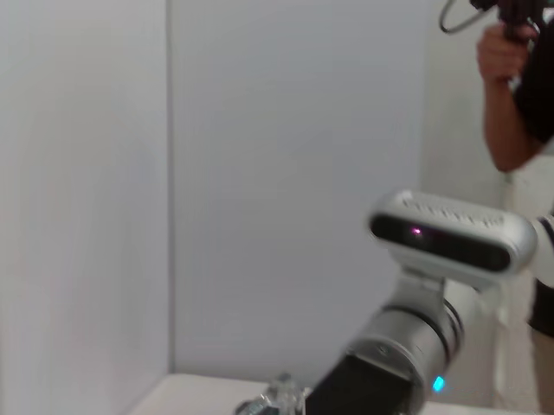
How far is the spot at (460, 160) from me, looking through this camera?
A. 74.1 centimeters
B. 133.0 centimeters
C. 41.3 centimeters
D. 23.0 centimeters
B
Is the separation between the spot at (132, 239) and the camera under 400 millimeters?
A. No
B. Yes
A
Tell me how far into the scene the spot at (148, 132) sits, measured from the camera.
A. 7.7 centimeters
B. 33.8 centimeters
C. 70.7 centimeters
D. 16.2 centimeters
C
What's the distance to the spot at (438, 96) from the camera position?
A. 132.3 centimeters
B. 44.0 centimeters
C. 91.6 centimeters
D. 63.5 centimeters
A
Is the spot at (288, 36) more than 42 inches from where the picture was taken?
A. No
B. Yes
A
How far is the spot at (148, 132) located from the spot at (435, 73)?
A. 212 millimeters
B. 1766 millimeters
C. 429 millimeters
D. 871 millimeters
D
